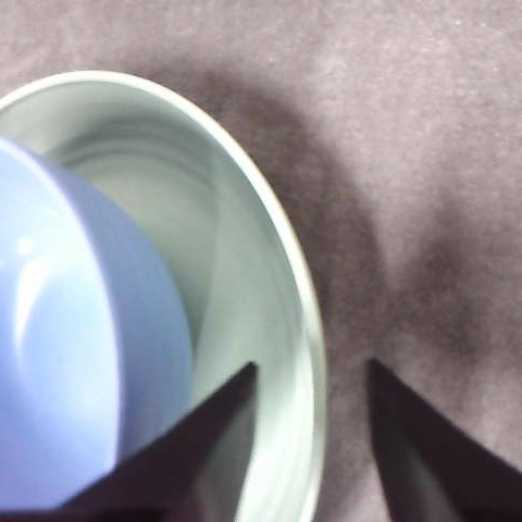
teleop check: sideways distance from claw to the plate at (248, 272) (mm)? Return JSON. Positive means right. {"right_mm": -20}
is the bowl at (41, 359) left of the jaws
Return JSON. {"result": true}
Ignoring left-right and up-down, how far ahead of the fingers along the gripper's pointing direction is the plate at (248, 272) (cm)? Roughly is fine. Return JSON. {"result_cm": 4}
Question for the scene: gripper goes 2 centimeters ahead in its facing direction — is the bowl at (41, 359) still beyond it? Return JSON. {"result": true}
